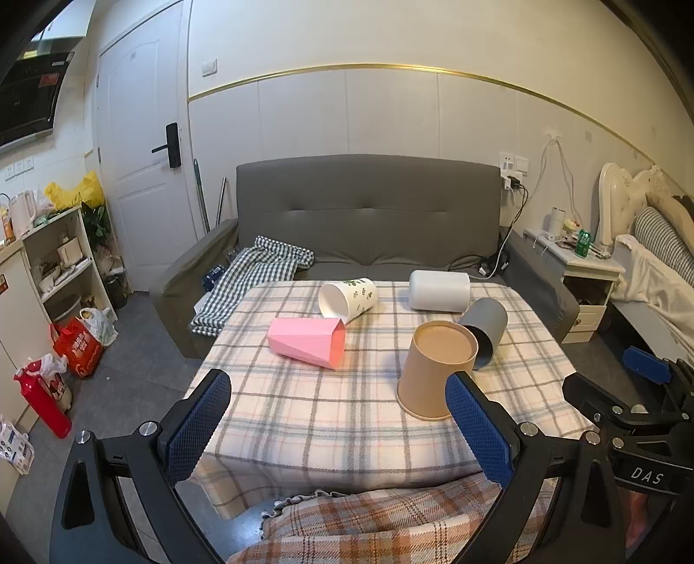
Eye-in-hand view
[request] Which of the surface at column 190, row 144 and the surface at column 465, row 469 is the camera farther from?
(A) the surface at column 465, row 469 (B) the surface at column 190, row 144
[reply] B
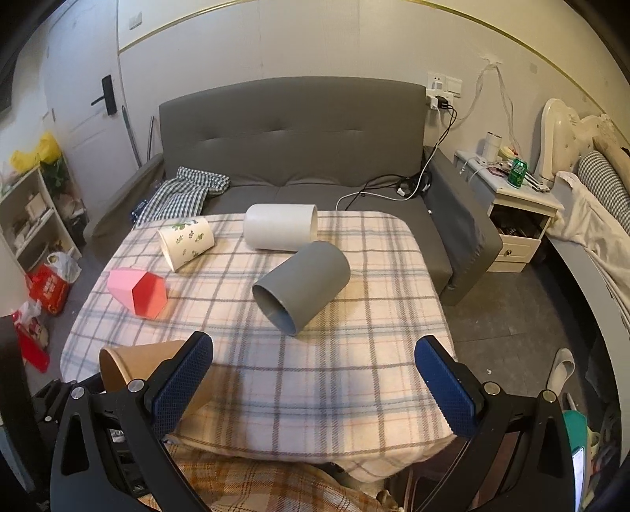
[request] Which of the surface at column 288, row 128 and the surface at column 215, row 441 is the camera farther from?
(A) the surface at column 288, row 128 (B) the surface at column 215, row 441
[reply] A
